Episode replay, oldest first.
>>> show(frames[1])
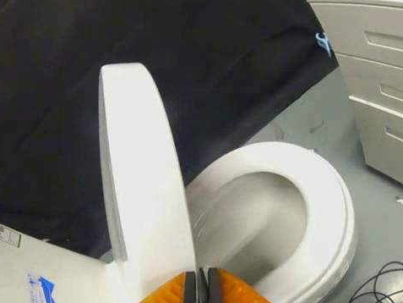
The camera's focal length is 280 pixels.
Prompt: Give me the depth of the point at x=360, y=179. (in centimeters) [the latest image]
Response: 75.9 centimetres

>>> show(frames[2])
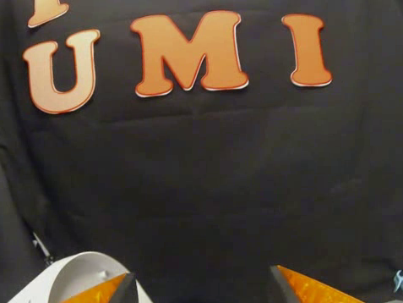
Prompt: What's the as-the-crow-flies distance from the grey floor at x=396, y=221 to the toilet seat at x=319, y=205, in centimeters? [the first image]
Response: 45.1 centimetres

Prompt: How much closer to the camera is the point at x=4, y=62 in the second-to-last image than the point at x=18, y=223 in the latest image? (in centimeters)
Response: 25.8 centimetres

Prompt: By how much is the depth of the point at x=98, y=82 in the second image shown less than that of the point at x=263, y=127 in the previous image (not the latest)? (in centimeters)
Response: 25.7 centimetres

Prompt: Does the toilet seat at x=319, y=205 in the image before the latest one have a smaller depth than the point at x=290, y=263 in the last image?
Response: Yes

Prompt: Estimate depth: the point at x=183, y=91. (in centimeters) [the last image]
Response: 93.7 centimetres

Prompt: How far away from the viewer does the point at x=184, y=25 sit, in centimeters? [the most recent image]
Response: 93.0 centimetres

